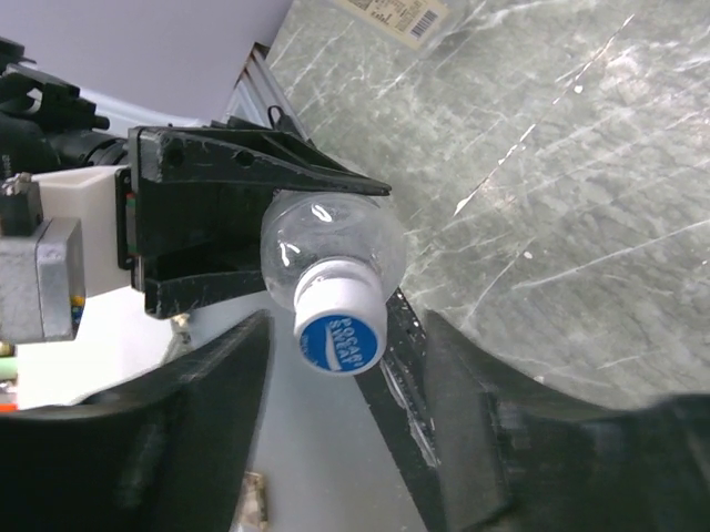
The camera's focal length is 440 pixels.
1. Please compute the straight-line distance between the spot at pixel x=661, y=22 and the spot at pixel x=358, y=222. Give it in cm.
30.6
2. From the camera, how far is the spot at pixel x=661, y=22, in cm?
31.7
3. Distance from camera to the spot at pixel x=279, y=487: does it exceed 96 centimeters? Return a boolean.
false
